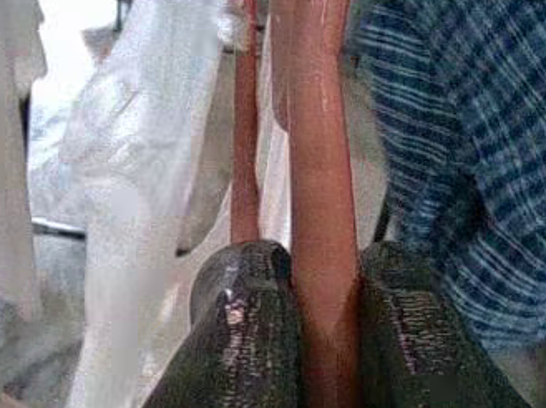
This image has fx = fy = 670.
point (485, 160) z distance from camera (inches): 17.7
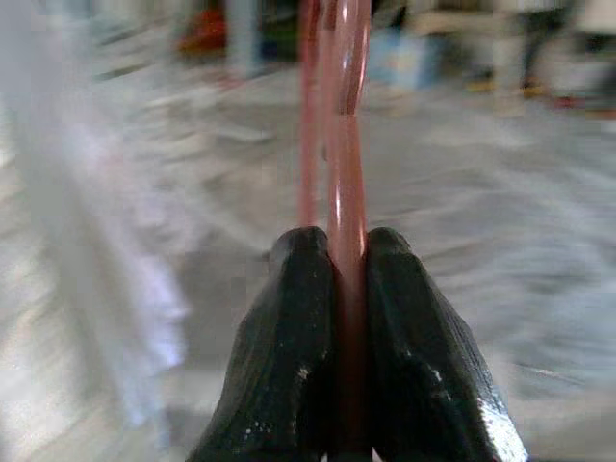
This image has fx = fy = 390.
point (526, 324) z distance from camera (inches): 36.3
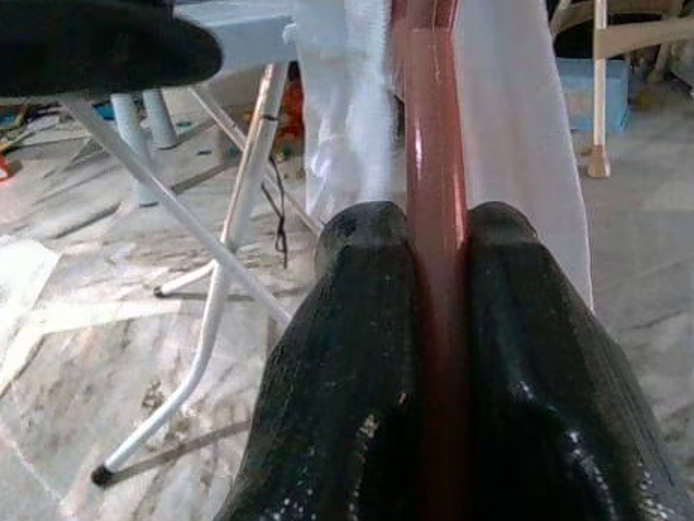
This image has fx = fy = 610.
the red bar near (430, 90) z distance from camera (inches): 3.9
